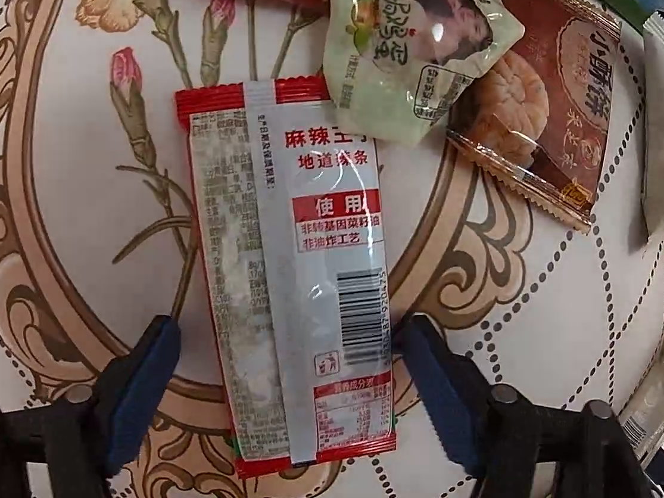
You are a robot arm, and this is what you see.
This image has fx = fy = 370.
width of the red-and-silver packet at (284, 189): 49 millimeters
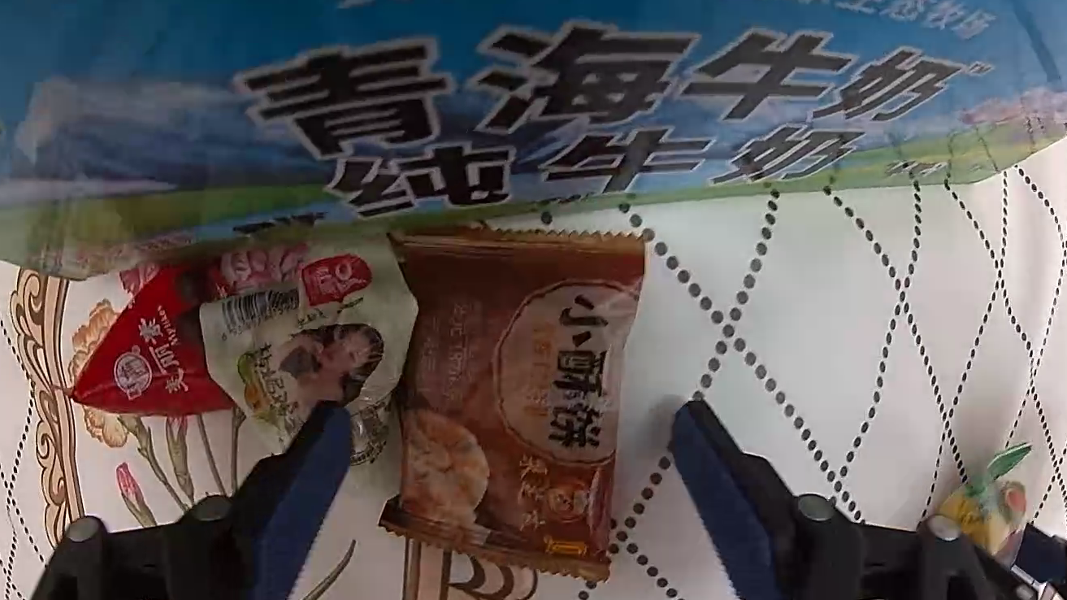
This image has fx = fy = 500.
width of the brown snack packet at (513, 372): 54 millimeters
